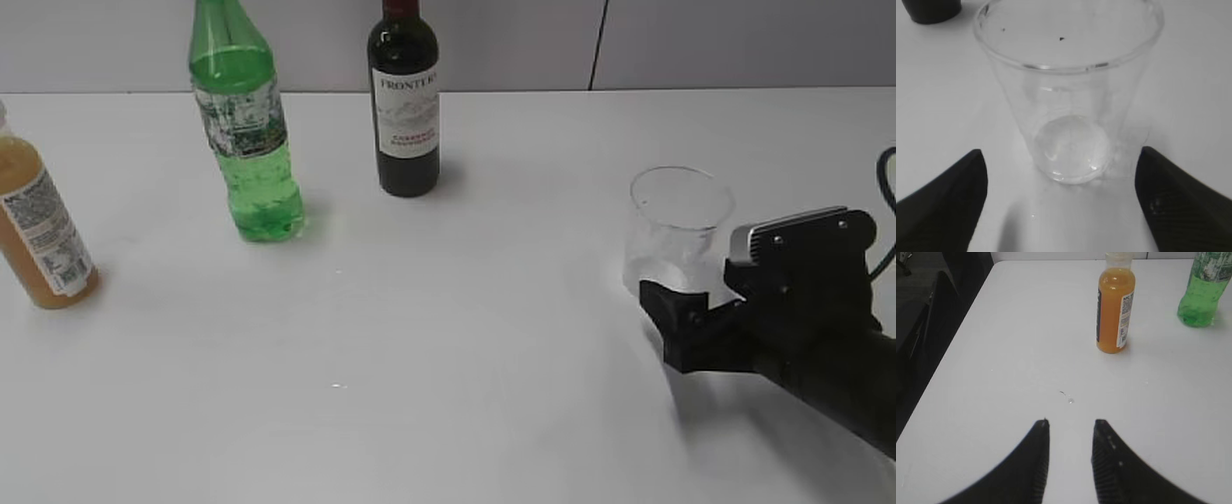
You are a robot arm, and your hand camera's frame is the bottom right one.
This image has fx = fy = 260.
(1) How much approach distance remains between the fingertips and the orange-brown juice bottle located at (1116, 307), in centimeters?
Solution: 27.4
(2) Am I to the right of the orange-brown juice bottle located at (1116, 307), meaning I should slide left? Return a boolean.
Solution: false
(3) Estimate the vertical offset, in the gripper's frame, from the end-effector axis to the orange-brown juice bottle located at (1116, 307). In centimeters, please.
Solution: up 2.8
